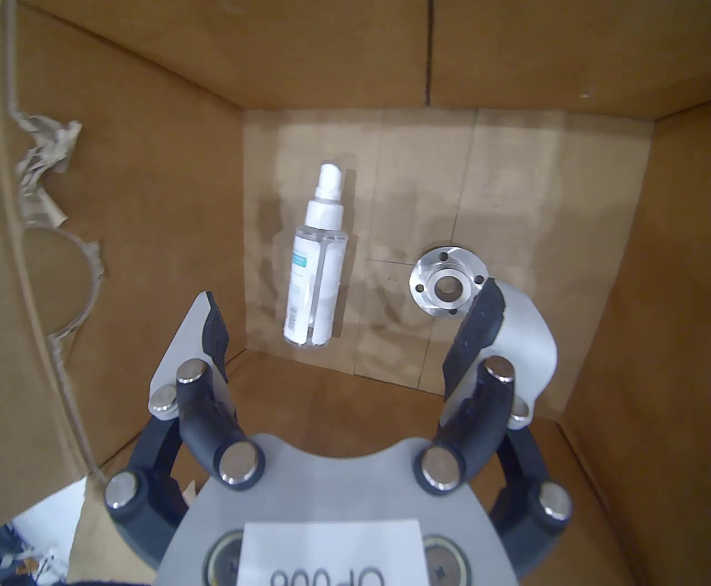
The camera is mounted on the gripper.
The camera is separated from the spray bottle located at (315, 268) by 7 inches.
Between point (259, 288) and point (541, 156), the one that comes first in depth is point (541, 156).
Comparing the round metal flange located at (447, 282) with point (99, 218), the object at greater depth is the round metal flange located at (447, 282).
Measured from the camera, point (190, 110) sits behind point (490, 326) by 3 inches.
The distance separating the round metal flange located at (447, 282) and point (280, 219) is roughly 6 inches.
